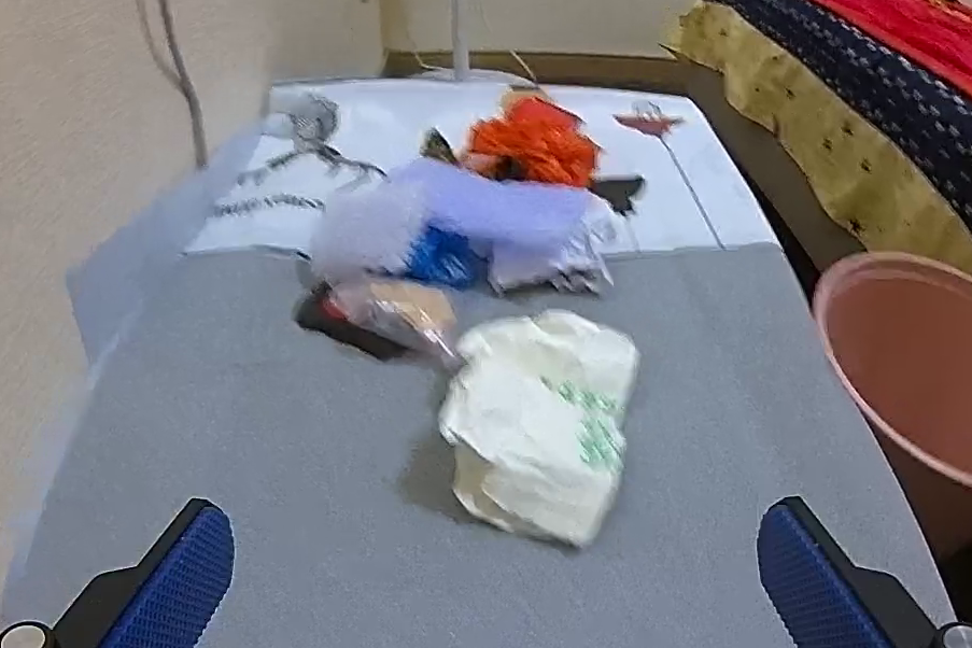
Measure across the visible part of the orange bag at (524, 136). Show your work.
True size ~ 11.5 cm
Opposite edges: (467, 131), (594, 142)
Size in the image = sqrt((594 - 467)**2 + (142 - 131)**2) = 127 px
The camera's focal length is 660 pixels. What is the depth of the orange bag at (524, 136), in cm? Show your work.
Distance from the camera = focal length * true size / size in the image = 660 * 11.5 / 127 = 59.8 cm
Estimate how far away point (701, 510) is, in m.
0.311
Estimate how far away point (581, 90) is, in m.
0.704
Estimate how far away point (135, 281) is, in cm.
40.8
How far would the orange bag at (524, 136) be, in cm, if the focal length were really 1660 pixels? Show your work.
Distance from the camera = focal length * true size / size in the image = 1660 * 11.5 / 127 = 150.3 cm
